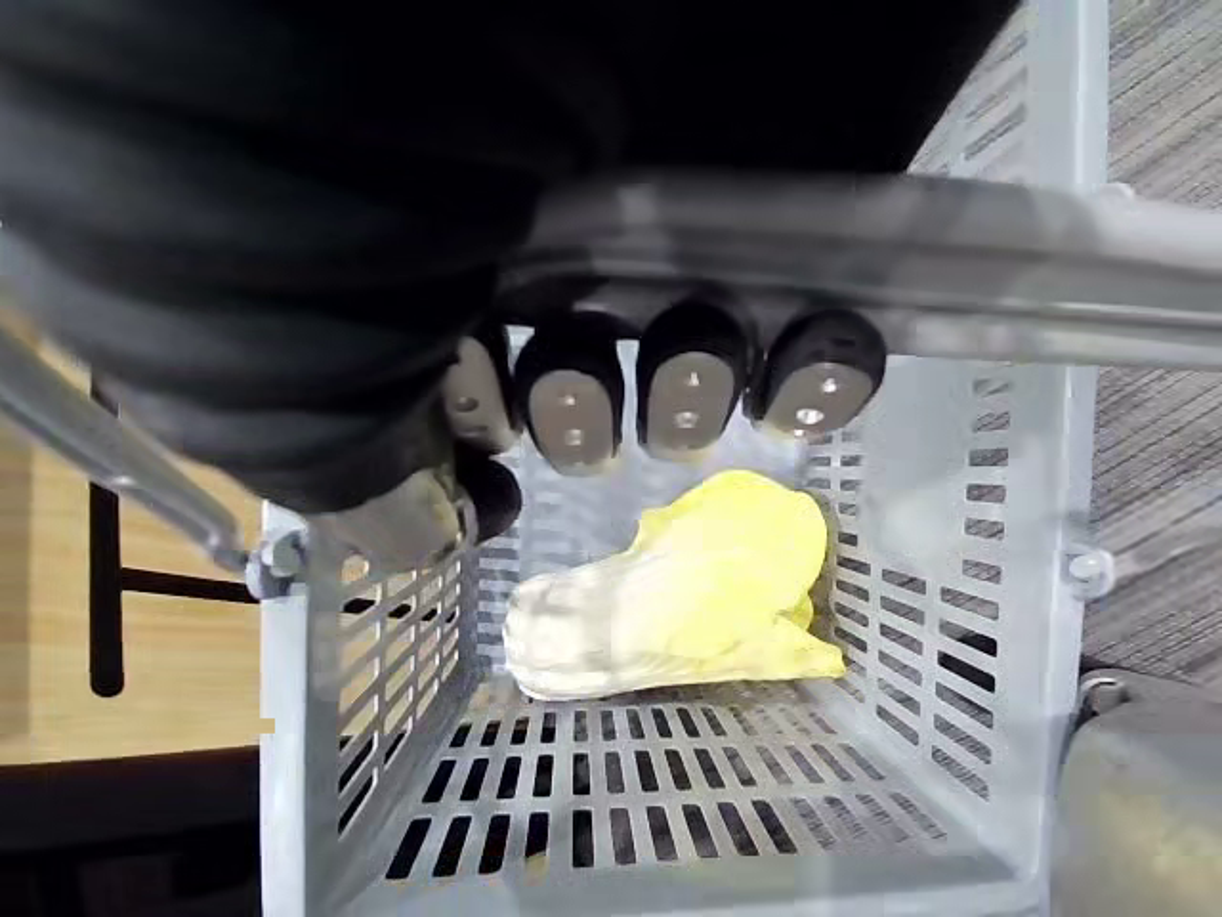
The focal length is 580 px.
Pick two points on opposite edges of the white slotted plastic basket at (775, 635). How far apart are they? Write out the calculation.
True size ≈ 24.8 cm
Endpoints: (263, 637), (1077, 635)
Size in the image = √((1077 − 263)² + (637 − 635)²) = 814 px
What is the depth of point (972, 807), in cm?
22.0
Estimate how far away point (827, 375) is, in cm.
8.3
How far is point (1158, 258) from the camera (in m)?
0.073
